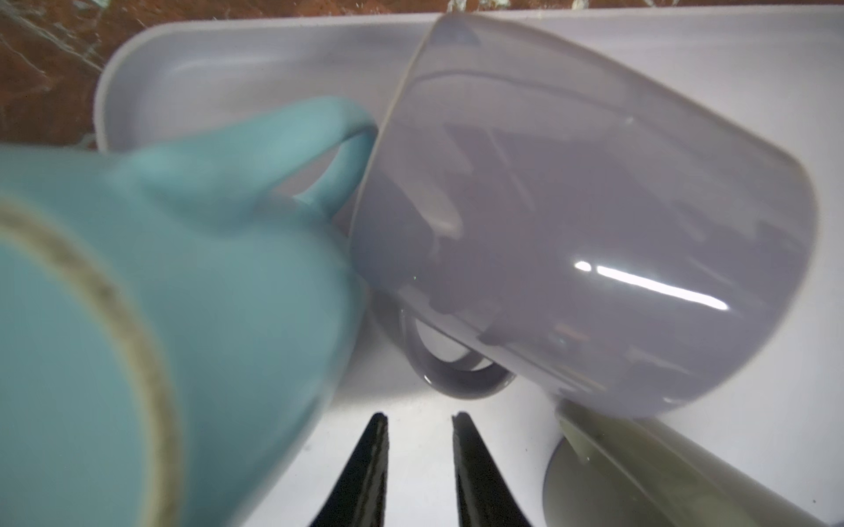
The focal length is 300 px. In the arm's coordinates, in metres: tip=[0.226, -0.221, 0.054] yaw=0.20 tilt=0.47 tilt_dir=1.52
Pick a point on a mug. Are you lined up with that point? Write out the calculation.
Mug: at (578, 224)
Spot straight below the gripper: (405, 378)
Error right in the image ≈ 0.028 m
Error up in the image ≈ 0.059 m
Image right, in the arm's axes = (cos(yaw), sin(yaw)) = (cos(0.20), sin(0.20)) = (0.980, 0.199)
Image up, in the arm's axes = (-sin(yaw), cos(yaw)) = (-0.199, 0.980)
Move = error right * image right + error up * image up = 0.028 * (0.980, 0.199) + 0.059 * (-0.199, 0.980) = (0.016, 0.063) m
Goal = tip + move = (0.226, -0.221) + (0.016, 0.063) = (0.242, -0.158) m
Distance to move = sqrt(0.016^2 + 0.063^2) = 0.065 m
Lined up (within 0.02 m)? 0.065 >= 0.02, so no
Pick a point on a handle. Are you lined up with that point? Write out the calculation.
Handle: at (209, 174)
Spot straight below the gripper: (405, 378)
Error right in the image ≈ -0.040 m
Error up in the image ≈ 0.065 m
Image right, in the arm's axes = (cos(yaw), sin(yaw)) = (cos(0.20), sin(0.20)) = (0.980, 0.199)
Image up, in the arm's axes = (-sin(yaw), cos(yaw)) = (-0.199, 0.980)
Move = error right * image right + error up * image up = -0.040 * (0.980, 0.199) + 0.065 * (-0.199, 0.980) = (-0.052, 0.056) m
Goal = tip + move = (0.226, -0.221) + (-0.052, 0.056) = (0.174, -0.165) m
Distance to move = sqrt((-0.052)^2 + 0.056^2) = 0.076 m
Lined up (within 0.02 m)? 0.076 >= 0.02, so no
